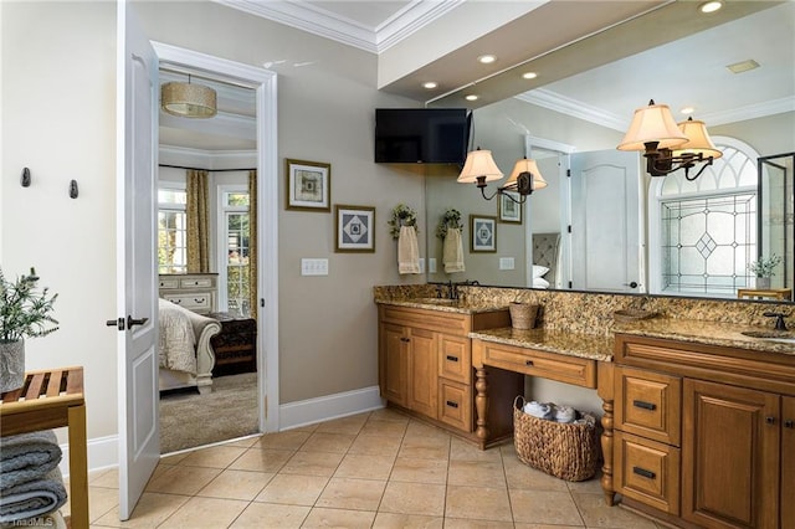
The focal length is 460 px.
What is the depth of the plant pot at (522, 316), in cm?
294.1
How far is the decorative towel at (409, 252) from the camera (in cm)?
373.8
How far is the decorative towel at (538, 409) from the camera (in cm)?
263.1
